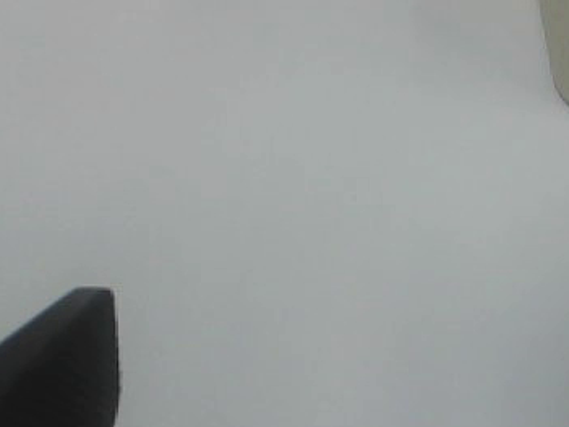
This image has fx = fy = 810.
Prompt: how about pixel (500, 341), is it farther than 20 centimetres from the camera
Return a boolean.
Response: True

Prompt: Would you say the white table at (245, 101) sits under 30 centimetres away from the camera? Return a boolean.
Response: False

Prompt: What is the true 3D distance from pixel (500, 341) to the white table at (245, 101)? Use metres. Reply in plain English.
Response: A string stretched from pixel (500, 341) to the white table at (245, 101) would measure 0.18 metres.

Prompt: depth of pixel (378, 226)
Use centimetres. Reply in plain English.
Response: Looking through the camera, pixel (378, 226) is about 39 centimetres away.

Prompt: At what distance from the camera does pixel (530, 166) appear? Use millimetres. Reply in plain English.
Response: Pixel (530, 166) sits 416 millimetres from the camera.

